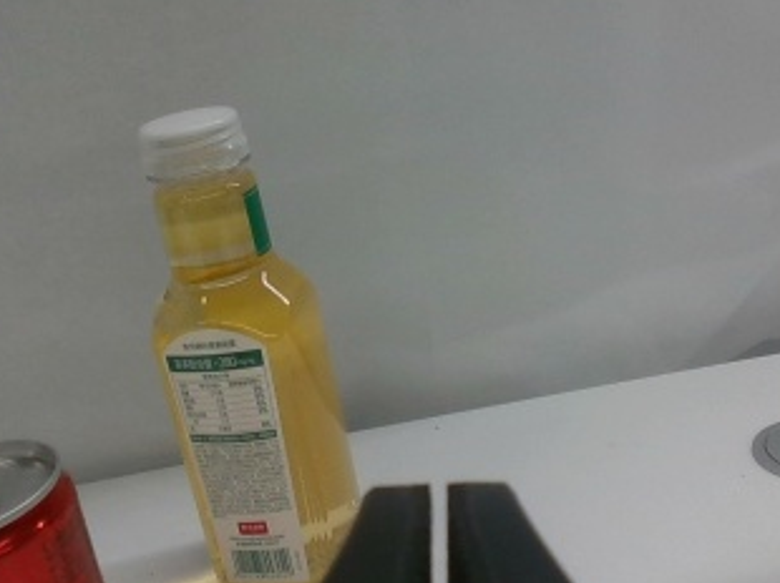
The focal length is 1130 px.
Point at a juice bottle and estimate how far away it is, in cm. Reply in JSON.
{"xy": [240, 403], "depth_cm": 44.1}
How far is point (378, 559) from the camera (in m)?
0.097
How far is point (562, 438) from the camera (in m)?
0.569
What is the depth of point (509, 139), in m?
0.590
